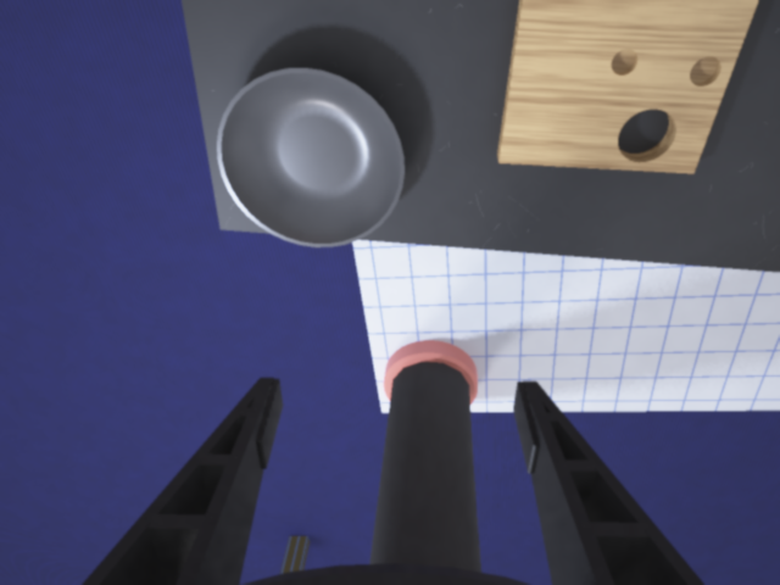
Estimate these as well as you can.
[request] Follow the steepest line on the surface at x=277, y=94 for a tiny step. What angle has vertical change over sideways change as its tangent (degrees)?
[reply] 38
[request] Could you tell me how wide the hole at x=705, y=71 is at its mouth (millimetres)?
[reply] 18
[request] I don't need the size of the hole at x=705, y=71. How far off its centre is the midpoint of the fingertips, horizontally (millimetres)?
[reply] 171
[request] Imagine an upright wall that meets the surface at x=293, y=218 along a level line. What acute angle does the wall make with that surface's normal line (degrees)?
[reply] 42
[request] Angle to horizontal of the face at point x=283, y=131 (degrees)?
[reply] 0
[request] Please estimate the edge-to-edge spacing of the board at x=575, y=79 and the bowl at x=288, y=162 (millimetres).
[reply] 67
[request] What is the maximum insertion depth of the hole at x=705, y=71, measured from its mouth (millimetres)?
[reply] 7
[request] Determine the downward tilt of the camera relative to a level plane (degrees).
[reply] 53
